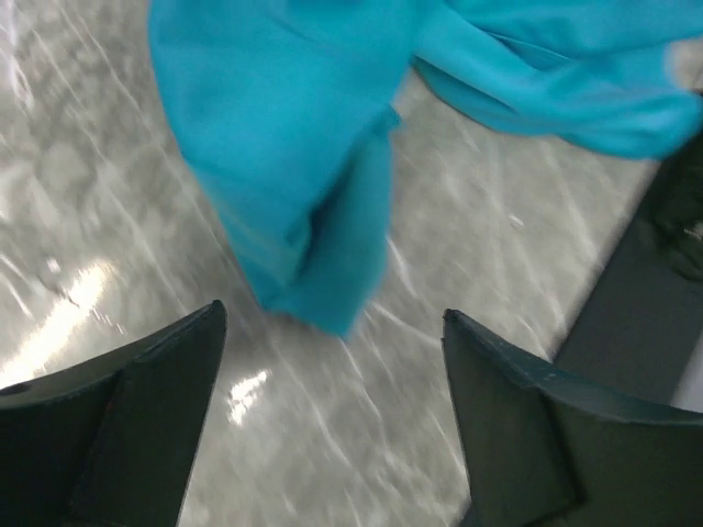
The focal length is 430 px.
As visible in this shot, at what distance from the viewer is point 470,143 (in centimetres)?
25.4

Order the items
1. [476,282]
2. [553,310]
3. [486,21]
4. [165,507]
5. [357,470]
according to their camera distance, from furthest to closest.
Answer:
[553,310] > [476,282] > [357,470] > [486,21] > [165,507]

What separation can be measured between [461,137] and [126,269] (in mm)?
192

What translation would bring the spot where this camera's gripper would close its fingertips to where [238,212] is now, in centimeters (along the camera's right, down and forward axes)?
(-4.0, -4.0, 2.8)

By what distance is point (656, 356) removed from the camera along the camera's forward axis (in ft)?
1.007

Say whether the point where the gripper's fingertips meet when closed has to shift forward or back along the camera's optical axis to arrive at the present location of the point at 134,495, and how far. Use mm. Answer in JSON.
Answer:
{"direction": "back", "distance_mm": 60}

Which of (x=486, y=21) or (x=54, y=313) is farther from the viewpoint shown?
(x=486, y=21)

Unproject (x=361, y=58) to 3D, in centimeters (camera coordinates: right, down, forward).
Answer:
(0.5, -9.0, 18.5)

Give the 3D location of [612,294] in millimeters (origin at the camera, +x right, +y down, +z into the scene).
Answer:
(180, 20, 292)

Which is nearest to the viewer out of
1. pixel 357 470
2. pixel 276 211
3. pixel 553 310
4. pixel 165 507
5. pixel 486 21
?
pixel 165 507

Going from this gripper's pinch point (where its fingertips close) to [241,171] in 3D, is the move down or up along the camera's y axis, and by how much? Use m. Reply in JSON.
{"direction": "up", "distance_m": 0.056}

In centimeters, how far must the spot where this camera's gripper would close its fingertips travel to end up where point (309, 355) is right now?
8.0

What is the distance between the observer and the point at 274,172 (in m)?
0.175

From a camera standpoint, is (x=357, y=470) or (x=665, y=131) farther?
(x=665, y=131)

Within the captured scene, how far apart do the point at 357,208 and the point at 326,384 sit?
0.312 feet

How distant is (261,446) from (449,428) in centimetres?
11.0

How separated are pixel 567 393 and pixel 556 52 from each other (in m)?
0.195

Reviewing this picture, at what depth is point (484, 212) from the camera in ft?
0.846

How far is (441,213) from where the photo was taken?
0.247 m

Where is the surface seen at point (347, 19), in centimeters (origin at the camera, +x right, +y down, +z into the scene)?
(-0.1, -10.4, 17.9)

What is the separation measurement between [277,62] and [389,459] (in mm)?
209

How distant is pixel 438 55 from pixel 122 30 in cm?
14.4

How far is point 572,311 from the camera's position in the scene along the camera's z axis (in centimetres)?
28.3

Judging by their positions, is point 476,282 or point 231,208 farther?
point 476,282

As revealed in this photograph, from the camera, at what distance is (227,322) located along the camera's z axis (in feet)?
0.682

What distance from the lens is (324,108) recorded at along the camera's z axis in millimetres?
180

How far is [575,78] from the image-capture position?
22.4 cm
